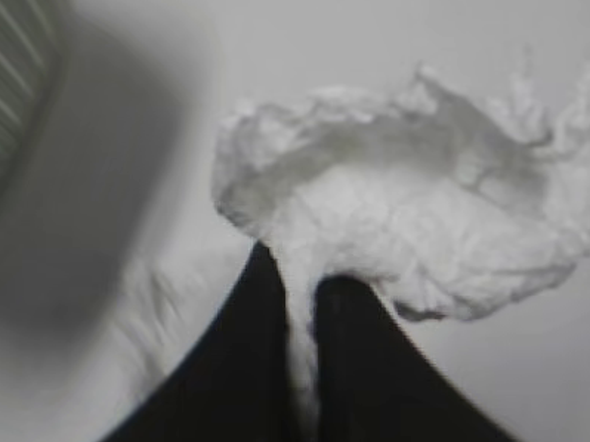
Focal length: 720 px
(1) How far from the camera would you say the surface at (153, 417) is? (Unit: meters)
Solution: 0.075 m.
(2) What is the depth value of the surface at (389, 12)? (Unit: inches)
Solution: 16.0 in.
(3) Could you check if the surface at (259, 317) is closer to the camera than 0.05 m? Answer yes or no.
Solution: No.
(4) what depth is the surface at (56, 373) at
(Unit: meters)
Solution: 0.344 m.
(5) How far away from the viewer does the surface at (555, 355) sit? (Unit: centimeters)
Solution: 31.7 cm.
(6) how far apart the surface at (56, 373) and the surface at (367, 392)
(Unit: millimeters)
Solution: 294 mm.
